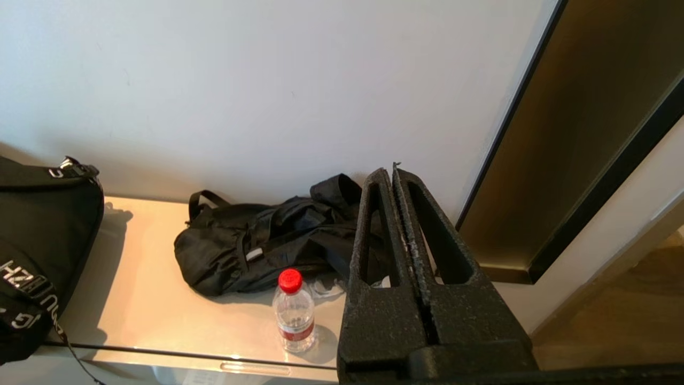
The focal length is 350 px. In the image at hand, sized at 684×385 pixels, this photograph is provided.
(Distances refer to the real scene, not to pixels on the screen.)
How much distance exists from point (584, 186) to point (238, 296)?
0.851m

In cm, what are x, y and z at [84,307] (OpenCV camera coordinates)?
(-52.7, 22.8, 69.3)

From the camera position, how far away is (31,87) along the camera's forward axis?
0.683 metres

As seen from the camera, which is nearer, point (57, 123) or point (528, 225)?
point (57, 123)

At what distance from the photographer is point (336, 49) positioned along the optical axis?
0.593 meters

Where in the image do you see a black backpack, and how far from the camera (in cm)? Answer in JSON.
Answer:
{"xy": [38, 236], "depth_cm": 58.9}

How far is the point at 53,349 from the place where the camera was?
0.631 m

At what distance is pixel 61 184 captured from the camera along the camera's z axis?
2.213ft

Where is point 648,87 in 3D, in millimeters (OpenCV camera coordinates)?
(563, -198, 629)

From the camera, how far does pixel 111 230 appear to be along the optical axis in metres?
0.822

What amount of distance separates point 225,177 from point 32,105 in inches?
16.25

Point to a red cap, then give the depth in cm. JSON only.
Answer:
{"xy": [290, 281], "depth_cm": 49.9}

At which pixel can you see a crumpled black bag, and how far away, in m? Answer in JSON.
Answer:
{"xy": [256, 244], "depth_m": 0.733}

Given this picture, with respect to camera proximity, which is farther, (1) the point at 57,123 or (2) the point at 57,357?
(1) the point at 57,123

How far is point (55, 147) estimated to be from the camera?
0.800m

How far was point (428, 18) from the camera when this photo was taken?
0.548 m

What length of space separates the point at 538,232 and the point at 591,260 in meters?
0.296

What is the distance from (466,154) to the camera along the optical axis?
2.458 feet

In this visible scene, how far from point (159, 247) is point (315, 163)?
0.413 metres

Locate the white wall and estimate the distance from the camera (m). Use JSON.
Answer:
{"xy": [267, 80], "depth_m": 0.642}

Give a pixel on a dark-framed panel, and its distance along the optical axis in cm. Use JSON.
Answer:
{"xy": [583, 133], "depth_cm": 71.1}

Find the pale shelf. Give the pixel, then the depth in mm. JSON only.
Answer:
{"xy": [144, 278], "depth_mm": 743}

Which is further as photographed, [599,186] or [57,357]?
[599,186]
